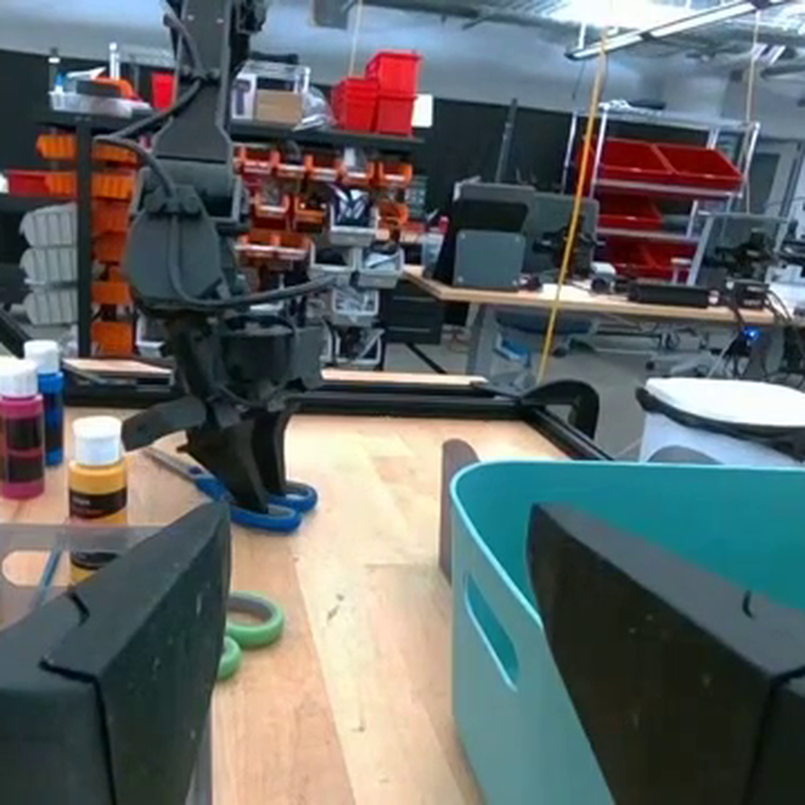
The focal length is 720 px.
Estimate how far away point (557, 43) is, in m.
5.079
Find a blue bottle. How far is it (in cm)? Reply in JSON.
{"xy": [43, 349], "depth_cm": 56.6}
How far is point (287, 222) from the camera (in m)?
2.348
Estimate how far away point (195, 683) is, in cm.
8.5
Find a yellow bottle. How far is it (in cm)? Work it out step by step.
Position in the image: (97, 457)
Opposite edges: (68, 470), (126, 470)
Span in the image = 126 - 68 = 58 px
Real span ≈ 3.4 cm
Distance from the camera = focal length · real span / span in the image = 720 · 3.4 / 58 = 42.2 cm
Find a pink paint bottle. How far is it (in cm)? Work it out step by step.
Position in the image: (19, 399)
Opposite edges: (20, 361), (20, 499)
Span in the image = 499 - 361 = 138 px
Real span ≈ 10.2 cm
Distance from the camera = focal length · real span / span in the image = 720 · 10.2 / 138 = 53.2 cm
